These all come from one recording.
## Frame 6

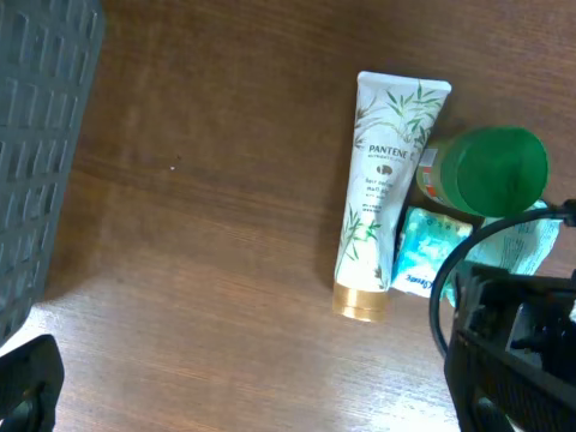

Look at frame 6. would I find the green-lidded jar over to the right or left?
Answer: Right.
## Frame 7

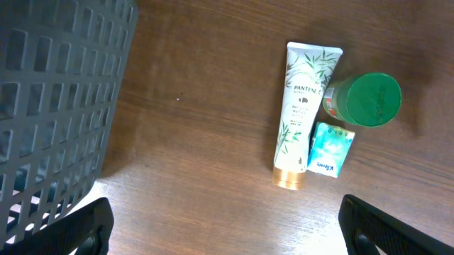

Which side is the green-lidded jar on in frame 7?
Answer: Right.
